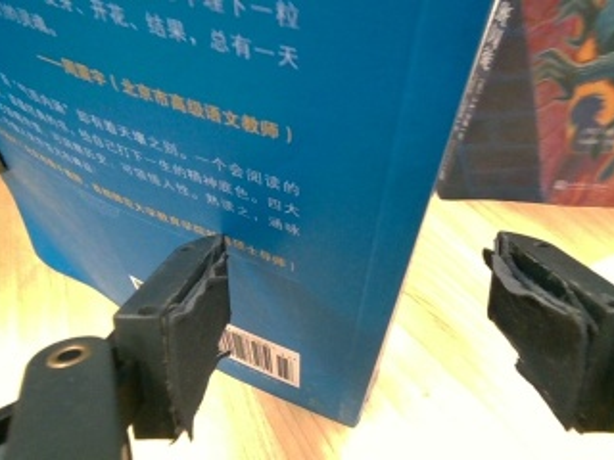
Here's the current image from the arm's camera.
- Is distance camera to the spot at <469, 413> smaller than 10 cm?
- Nope
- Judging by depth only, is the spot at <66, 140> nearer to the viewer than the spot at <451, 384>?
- Yep
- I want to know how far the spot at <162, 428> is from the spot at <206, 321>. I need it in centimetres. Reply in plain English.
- My estimate is 1.9 cm.
